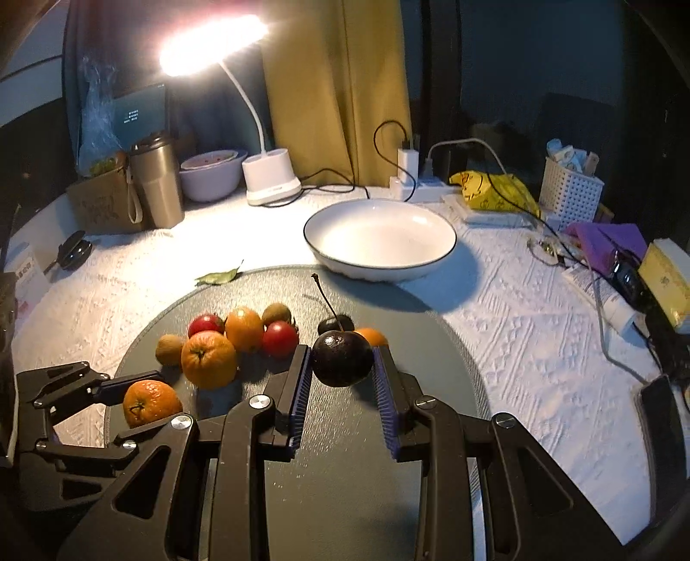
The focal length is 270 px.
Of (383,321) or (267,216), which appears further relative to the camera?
(267,216)

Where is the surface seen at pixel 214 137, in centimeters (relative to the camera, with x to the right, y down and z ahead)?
(-29.4, -33.1, 49.5)

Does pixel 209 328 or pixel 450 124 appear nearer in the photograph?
pixel 209 328

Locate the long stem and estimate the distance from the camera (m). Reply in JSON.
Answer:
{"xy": [326, 297], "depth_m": 0.254}

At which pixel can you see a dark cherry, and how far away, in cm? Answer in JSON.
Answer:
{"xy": [342, 358], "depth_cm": 11.1}

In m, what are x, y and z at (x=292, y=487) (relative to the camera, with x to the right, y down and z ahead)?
(-0.030, 0.124, 0.123)

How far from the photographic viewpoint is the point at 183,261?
31.4 cm

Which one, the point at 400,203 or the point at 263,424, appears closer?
the point at 263,424

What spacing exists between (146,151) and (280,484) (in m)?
0.453

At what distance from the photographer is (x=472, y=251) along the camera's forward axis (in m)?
0.311

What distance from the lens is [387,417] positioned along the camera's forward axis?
78mm

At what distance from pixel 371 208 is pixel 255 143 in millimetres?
279

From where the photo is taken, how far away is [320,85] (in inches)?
14.10

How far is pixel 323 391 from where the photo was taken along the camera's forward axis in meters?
0.178

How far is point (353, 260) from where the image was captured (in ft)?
0.961

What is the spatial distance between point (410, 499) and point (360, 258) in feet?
0.782

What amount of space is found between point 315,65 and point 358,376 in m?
0.457

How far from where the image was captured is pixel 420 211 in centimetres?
34.5

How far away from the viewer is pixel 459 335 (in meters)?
0.213
